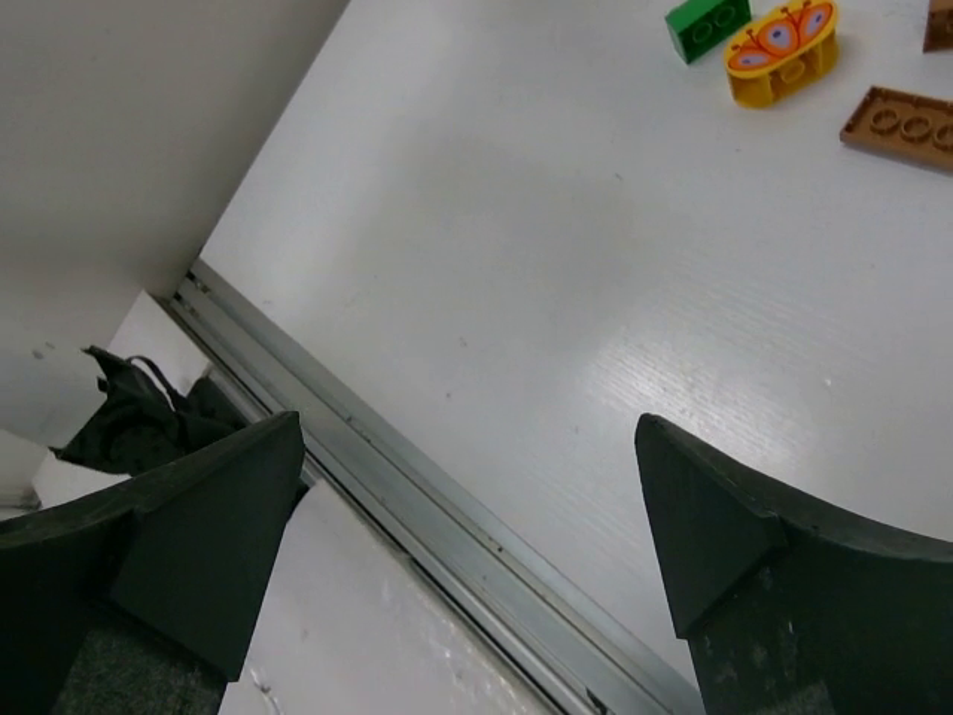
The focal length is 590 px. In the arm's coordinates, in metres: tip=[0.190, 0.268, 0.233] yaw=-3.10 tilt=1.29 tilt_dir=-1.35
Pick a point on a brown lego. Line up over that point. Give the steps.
Brown lego: pixel (895, 122)
Spot straight below the gripper: (689, 509)
Offset right in the image ≈ 0.138 m
Offset up in the image ≈ 0.193 m
Image right, in the arm's axes = (cos(yaw), sin(yaw)) = (cos(-3.10), sin(-3.10)) = (-0.999, -0.042)
Image up, in the arm's axes = (-sin(yaw), cos(yaw)) = (0.042, -0.999)
Move = offset right * image right + offset up * image up = 0.138 * (-0.999, -0.042) + 0.193 * (0.042, -0.999) = (-0.130, -0.199) m
New position = tip + move = (0.190, 0.268) + (-0.130, -0.199) = (0.060, 0.069) m
Length of the move = sqrt((-0.130)^2 + (-0.199)^2) = 0.238 m
Already lined up (within 0.02 m)? 0.238 >= 0.02, so no
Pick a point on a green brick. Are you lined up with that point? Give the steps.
Green brick: pixel (700, 23)
Spot straight below the gripper: (689, 509)
Offset right in the image ≈ 0.054 m
Offset up in the image ≈ 0.303 m
Image right, in the arm's axes = (cos(yaw), sin(yaw)) = (cos(-3.10), sin(-3.10)) = (-0.999, -0.042)
Image up, in the arm's axes = (-sin(yaw), cos(yaw)) = (0.042, -0.999)
Move = offset right * image right + offset up * image up = 0.054 * (-0.999, -0.042) + 0.303 * (0.042, -0.999) = (-0.041, -0.305) m
New position = tip + move = (0.190, 0.268) + (-0.041, -0.305) = (0.149, -0.037) m
Length of the move = sqrt((-0.041)^2 + (-0.305)^2) = 0.308 m
Lined up (within 0.02 m)? 0.308 >= 0.02, so no
